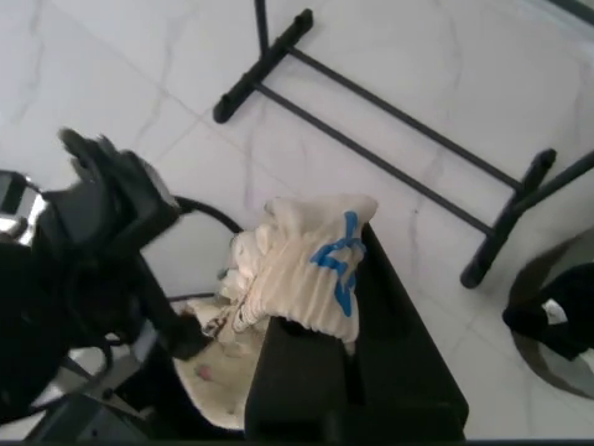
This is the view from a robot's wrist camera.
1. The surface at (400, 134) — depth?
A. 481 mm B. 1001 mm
B
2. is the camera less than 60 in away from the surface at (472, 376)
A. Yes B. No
A
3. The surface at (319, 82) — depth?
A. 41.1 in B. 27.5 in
A
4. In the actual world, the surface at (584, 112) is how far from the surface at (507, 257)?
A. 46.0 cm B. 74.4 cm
A
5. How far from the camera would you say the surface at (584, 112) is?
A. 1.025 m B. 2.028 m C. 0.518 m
A
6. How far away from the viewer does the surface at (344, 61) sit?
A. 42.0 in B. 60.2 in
A
